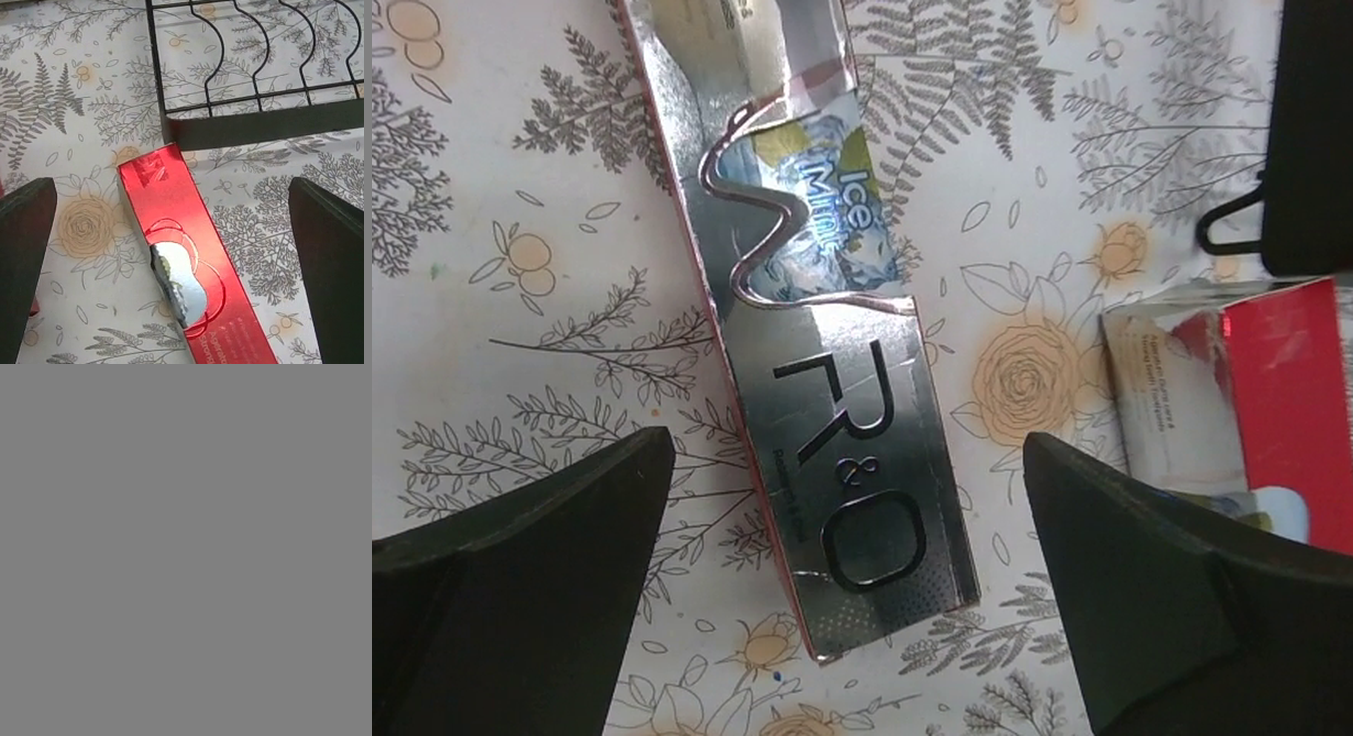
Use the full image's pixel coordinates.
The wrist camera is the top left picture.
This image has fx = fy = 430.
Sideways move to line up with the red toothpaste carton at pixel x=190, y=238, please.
1.1 centimetres to the right

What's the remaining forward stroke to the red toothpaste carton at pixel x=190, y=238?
3.3 centimetres

